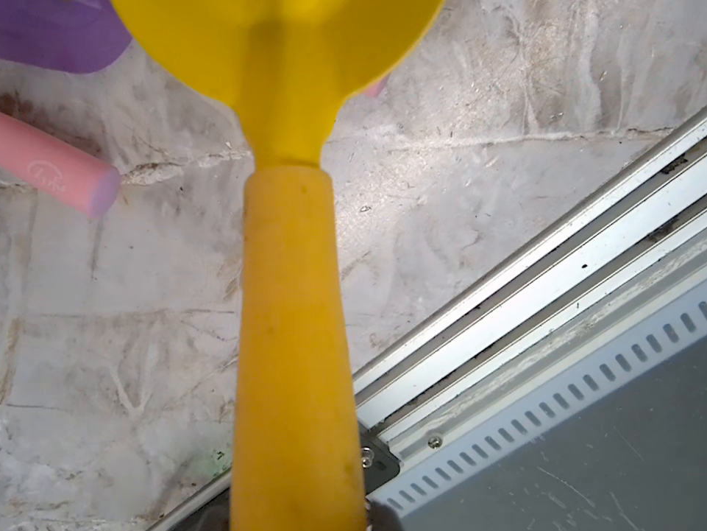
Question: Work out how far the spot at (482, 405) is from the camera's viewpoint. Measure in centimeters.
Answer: ~34.9 centimeters.

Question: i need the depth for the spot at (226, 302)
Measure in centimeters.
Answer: ~29.5 centimeters.

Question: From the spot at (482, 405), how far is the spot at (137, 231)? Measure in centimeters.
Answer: ~24.6 centimeters.

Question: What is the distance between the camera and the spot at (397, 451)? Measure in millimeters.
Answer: ~364 millimeters.

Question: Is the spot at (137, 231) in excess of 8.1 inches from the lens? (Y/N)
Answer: Y.

